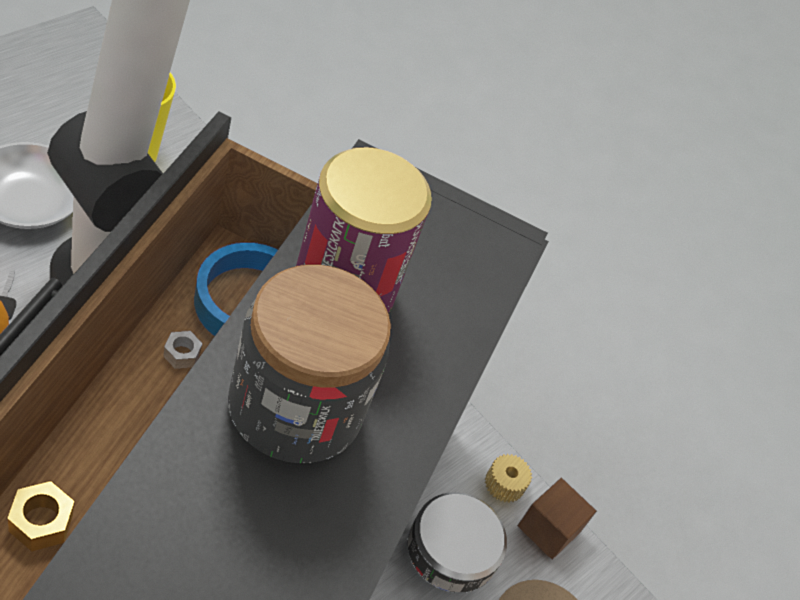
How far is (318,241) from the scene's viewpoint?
0.77m

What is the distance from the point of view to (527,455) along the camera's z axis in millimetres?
1951

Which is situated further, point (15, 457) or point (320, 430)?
point (15, 457)

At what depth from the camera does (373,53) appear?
2.49 meters

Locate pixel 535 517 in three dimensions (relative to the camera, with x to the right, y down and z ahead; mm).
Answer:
(123, 197, 1067)

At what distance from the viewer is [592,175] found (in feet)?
7.92

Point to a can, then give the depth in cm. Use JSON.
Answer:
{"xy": [457, 542], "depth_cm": 103.0}

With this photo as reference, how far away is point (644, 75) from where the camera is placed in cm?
266.1

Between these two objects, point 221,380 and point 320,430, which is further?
point 221,380

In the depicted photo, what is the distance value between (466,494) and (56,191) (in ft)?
1.71

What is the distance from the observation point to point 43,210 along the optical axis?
118.5 centimetres

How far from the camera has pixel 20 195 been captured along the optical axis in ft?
3.90

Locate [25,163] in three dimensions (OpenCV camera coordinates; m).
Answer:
(-0.384, -0.140, 1.206)

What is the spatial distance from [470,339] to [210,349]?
18.5cm

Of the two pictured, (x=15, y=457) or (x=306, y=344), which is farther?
(x=15, y=457)

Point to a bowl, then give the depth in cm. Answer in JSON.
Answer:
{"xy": [31, 187], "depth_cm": 119.9}

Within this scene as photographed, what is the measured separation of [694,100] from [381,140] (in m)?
0.78

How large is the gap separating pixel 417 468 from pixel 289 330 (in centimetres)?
14.4

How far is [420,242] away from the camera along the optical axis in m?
0.88
